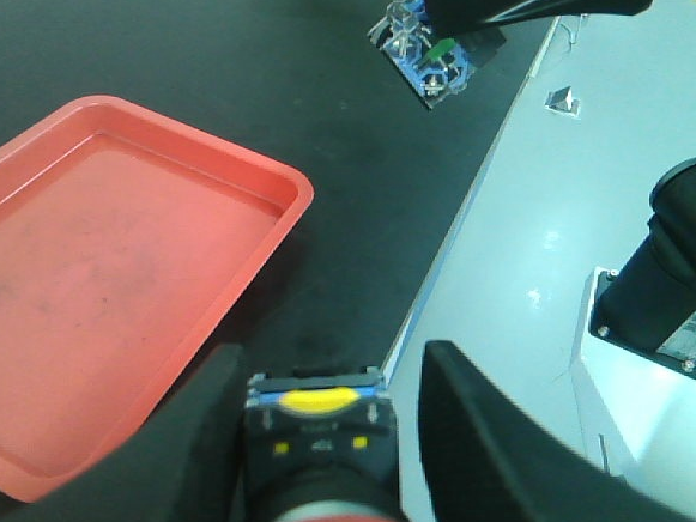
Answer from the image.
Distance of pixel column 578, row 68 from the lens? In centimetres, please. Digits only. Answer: 239.0
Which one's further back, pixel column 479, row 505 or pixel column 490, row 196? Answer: pixel column 490, row 196
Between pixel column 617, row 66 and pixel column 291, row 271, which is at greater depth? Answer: pixel column 617, row 66
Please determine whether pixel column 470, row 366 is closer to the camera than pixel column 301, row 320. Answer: yep
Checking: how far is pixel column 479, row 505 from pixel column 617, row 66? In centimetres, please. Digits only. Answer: 274.0
